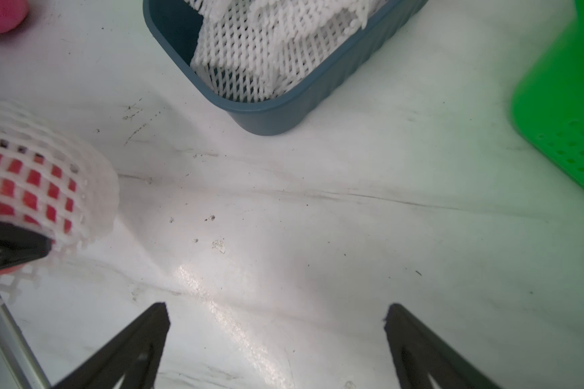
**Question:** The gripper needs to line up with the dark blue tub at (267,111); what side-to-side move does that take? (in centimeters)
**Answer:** left: 0.7

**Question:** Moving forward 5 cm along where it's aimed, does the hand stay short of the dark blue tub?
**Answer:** yes

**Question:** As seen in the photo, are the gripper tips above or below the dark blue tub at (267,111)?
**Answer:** below

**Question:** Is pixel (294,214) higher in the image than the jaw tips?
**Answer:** yes

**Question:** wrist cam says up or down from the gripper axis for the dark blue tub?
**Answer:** up

